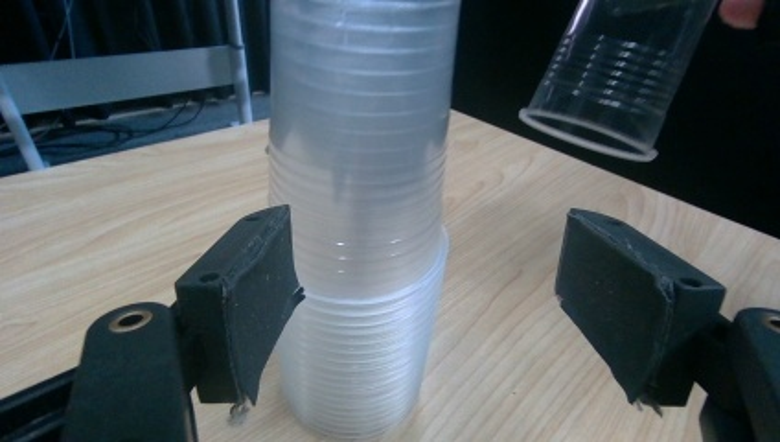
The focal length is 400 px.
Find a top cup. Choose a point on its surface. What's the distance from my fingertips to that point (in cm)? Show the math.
Where the fingertips would meet: at (423, 248), depth: about 11.4 cm
Top cup: at (626, 46), depth: about 16.7 cm
Forward = object depth - fingertip depth = 16.7 - 11.4 = 5.3 cm
Right of the fingertips: about 9.0 cm
Down from the fingertips: about -8.1 cm
Distance = sqrt(forward^2 + right^2 + down^2) = sqrt(5.3^2 + 9.0^2 + (-8.1)^2) = 13.2 cm
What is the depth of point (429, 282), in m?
0.142
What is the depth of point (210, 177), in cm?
35.8
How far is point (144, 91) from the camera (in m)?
1.477
